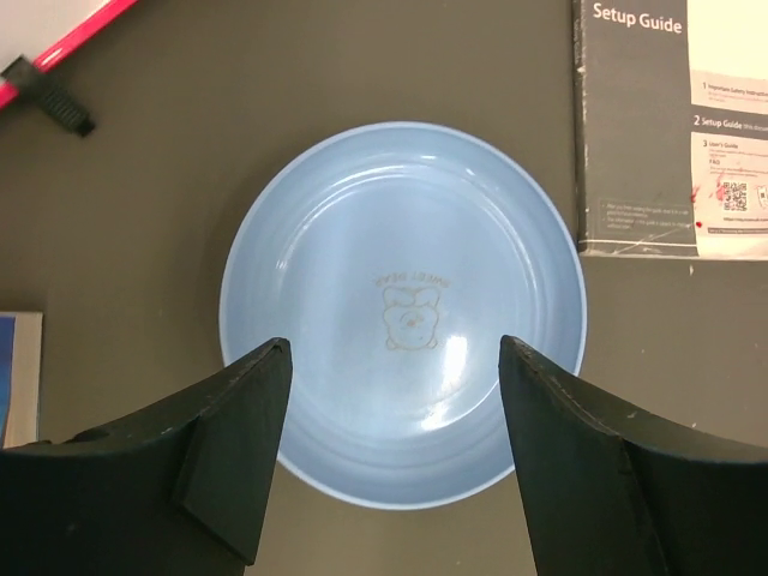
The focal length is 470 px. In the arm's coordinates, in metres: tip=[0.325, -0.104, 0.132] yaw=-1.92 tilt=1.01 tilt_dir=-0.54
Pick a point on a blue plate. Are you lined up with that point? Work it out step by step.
Blue plate: at (401, 246)
Where the gripper would land, going straight down: (338, 345)
Offset right in the image ≈ 0.034 m
Offset up in the image ≈ 0.055 m
Image right, in the arm's axes = (cos(yaw), sin(yaw)) = (cos(-1.92), sin(-1.92)) = (-0.342, -0.940)
Image up, in the arm's axes = (-sin(yaw), cos(yaw)) = (0.940, -0.342)
Move = offset right × image right + offset up × image up = 0.034 × (-0.342, -0.940) + 0.055 × (0.940, -0.342) = (0.040, -0.051) m
New position = tip + move = (0.325, -0.104) + (0.040, -0.051) = (0.365, -0.155) m
Length of the move = √(0.040² + (-0.051)²) = 0.065 m
Lined up (within 0.02 m)? 0.065 ≥ 0.02, so no
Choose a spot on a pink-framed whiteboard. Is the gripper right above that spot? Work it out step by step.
Pink-framed whiteboard: at (43, 30)
Where the gripper would land, going straight down: (338, 345)
Offset right in the image ≈ -0.136 m
Offset up in the image ≈ 0.137 m
Image right, in the arm's axes = (cos(yaw), sin(yaw)) = (cos(-1.92), sin(-1.92)) = (-0.342, -0.940)
Image up, in the arm's axes = (-sin(yaw), cos(yaw)) = (0.940, -0.342)
Move = offset right × image right + offset up × image up = -0.136 × (-0.342, -0.940) + 0.137 × (0.940, -0.342) = (0.175, 0.081) m
New position = tip + move = (0.325, -0.104) + (0.175, 0.081) = (0.500, -0.023) m
Length of the move = √(0.175² + 0.081²) = 0.193 m
Lined up (within 0.02 m)? 0.193 ≥ 0.02, so no
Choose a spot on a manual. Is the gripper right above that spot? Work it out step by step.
Manual: at (673, 71)
Where the gripper would land, going straight down: (338, 345)
Offset right in the image ≈ 0.224 m
Offset up in the image ≈ 0.185 m
Image right, in the arm's axes = (cos(yaw), sin(yaw)) = (cos(-1.92), sin(-1.92)) = (-0.342, -0.940)
Image up, in the arm's axes = (-sin(yaw), cos(yaw)) = (0.940, -0.342)
Move = offset right × image right + offset up × image up = 0.224 × (-0.342, -0.940) + 0.185 × (0.940, -0.342) = (0.097, -0.274) m
New position = tip + move = (0.325, -0.104) + (0.097, -0.274) = (0.422, -0.378) m
Length of the move = √(0.097² + (-0.274)²) = 0.291 m
Lined up (within 0.02 m)? 0.291 ≥ 0.02, so no
